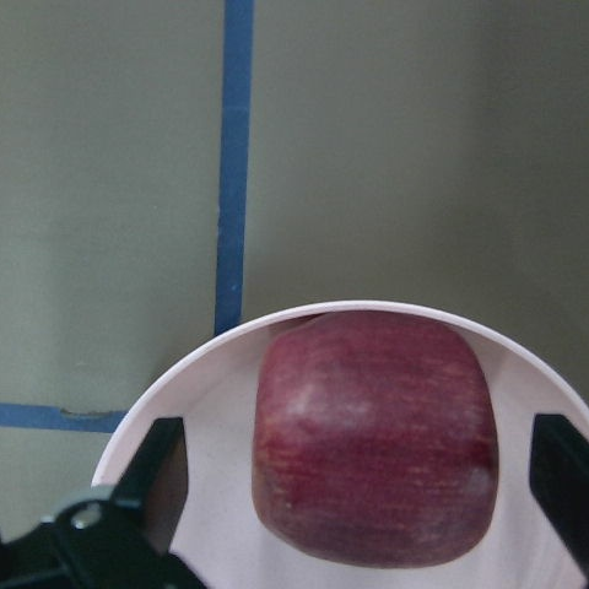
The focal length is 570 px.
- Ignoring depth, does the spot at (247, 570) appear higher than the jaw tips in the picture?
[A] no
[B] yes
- A
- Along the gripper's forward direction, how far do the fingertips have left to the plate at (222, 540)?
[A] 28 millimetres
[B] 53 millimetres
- B
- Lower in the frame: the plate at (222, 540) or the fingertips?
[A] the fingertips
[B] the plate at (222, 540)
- B
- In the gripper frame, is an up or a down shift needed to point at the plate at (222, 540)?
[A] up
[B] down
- B
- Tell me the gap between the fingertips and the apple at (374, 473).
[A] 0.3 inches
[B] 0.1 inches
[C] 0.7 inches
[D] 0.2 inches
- C
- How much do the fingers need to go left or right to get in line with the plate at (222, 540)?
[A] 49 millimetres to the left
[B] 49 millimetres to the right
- A
